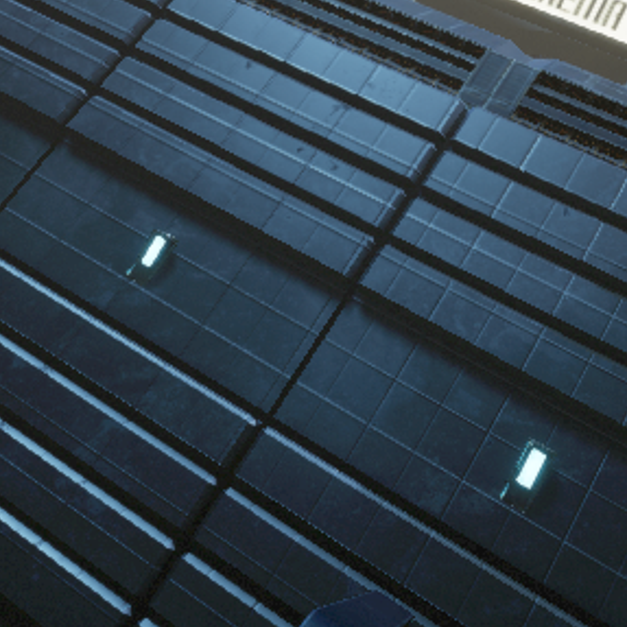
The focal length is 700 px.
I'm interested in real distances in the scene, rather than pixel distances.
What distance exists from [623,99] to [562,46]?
51.7 feet

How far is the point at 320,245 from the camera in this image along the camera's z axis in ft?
35.2

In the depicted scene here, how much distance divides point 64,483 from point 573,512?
6954 millimetres

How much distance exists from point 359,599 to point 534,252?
216 inches

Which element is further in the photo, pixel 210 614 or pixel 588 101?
pixel 588 101

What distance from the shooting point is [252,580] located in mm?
9409

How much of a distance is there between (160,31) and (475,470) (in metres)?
9.35

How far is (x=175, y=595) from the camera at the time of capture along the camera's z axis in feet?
31.5

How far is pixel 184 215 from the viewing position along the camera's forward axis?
11.7 m

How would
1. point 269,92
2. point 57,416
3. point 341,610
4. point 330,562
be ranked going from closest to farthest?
point 341,610 → point 330,562 → point 57,416 → point 269,92

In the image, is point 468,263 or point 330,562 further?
point 468,263

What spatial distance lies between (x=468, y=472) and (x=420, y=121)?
18.2ft

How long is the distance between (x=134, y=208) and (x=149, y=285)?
143 centimetres

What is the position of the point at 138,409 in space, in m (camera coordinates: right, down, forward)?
(-2.39, 1.34, 10.55)

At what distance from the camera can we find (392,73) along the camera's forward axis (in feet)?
37.6

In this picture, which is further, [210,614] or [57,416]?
[57,416]

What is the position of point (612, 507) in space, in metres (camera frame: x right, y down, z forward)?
(3.94, 2.53, 8.77)

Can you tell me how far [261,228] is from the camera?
11.1 m

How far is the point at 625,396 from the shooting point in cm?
895

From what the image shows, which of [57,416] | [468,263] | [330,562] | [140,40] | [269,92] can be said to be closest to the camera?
[330,562]

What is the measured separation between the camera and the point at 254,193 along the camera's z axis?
11293 millimetres

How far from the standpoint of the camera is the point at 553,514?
8.93 meters

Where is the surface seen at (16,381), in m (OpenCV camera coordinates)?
(-4.25, 0.96, 11.15)
